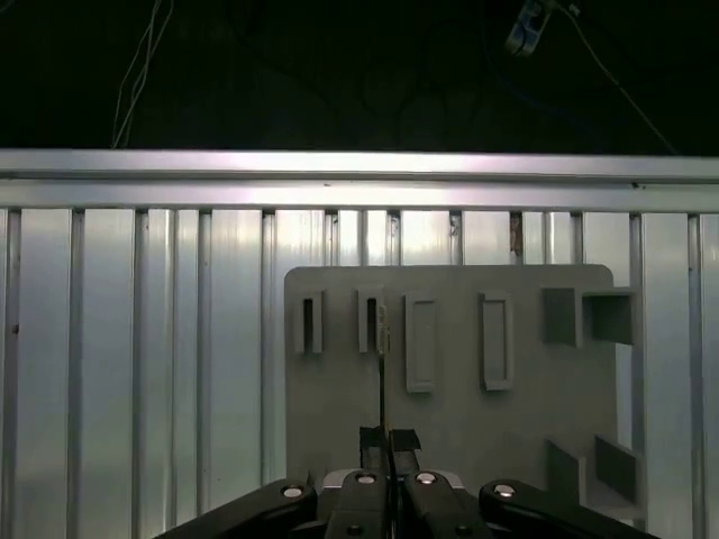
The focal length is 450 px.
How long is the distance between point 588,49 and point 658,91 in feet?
0.707

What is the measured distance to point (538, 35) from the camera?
1.128 m

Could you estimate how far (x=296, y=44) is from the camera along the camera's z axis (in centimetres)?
112.7

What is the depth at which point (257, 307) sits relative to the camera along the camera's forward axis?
280 mm

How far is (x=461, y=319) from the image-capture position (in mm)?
276

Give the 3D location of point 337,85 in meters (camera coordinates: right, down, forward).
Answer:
(-0.051, -0.483, 1.126)

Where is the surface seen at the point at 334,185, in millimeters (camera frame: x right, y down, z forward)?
(-15, -58, 286)

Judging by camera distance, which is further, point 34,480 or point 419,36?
point 419,36

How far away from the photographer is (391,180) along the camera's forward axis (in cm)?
28.7

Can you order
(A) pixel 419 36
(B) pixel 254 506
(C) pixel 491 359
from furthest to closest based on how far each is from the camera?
(A) pixel 419 36 → (C) pixel 491 359 → (B) pixel 254 506

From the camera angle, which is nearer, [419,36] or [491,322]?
[491,322]

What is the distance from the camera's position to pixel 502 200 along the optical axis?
0.944 ft

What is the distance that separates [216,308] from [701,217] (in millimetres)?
323

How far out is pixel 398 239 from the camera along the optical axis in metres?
0.288

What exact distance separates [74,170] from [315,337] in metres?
0.186

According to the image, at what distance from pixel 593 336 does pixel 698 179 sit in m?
0.129

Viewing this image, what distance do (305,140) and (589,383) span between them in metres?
0.974

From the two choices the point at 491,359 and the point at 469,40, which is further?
the point at 469,40

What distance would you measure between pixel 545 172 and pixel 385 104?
91.8cm

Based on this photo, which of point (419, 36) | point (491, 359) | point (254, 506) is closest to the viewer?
point (254, 506)

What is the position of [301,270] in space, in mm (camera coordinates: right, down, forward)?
(-34, -4, 275)

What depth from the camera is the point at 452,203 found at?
11.28 inches

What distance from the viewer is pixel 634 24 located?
3.791ft
